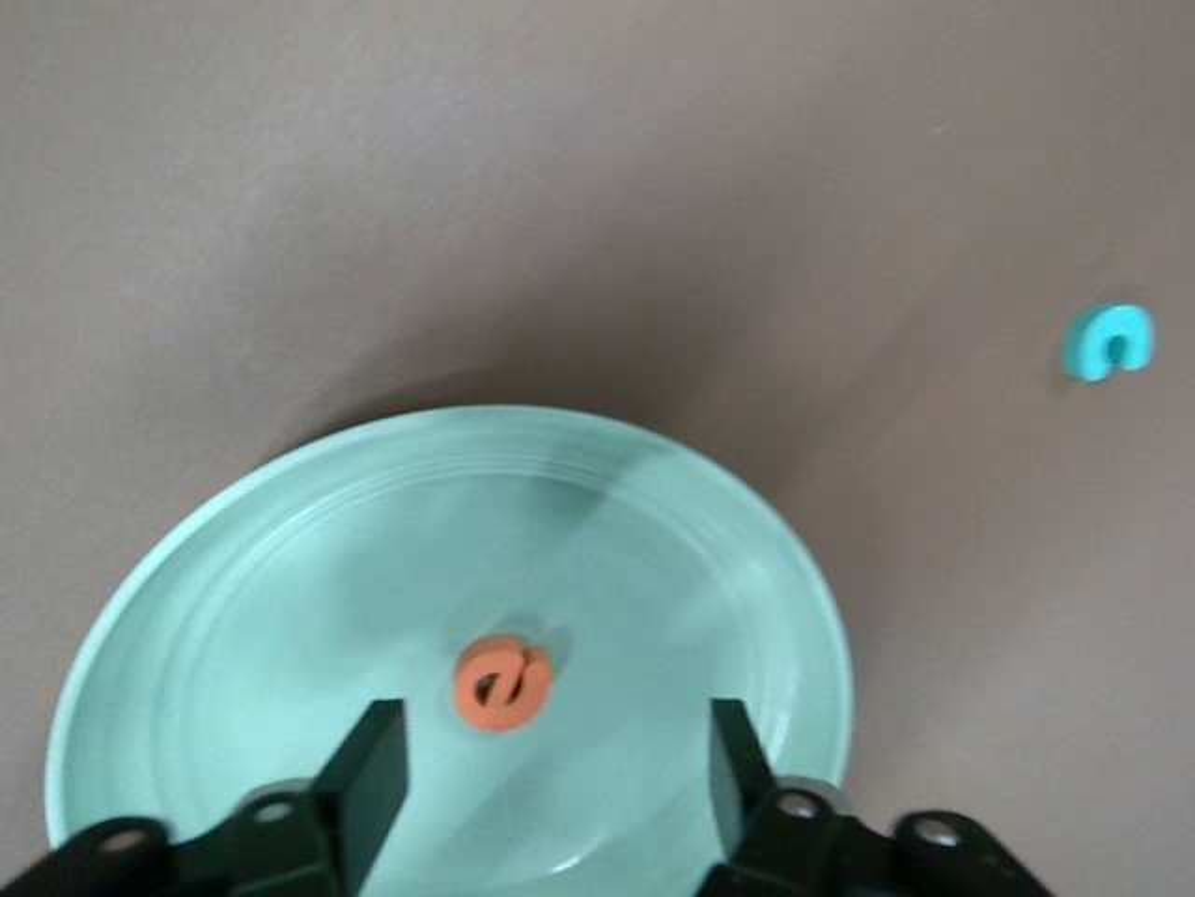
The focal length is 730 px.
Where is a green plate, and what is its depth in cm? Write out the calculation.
Pixel: (329, 587)
Edge pixels: (81, 651), (846, 651)
Span in pixels = 846 − 81 = 765 px
Actual span ≈ 18.3 cm
Depth = focal length × actual span ÷ span in pixels = 730 × 18.3 ÷ 765 = 17.5 cm
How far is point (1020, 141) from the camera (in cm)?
19.9
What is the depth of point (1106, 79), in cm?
20.0
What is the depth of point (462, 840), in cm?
20.7
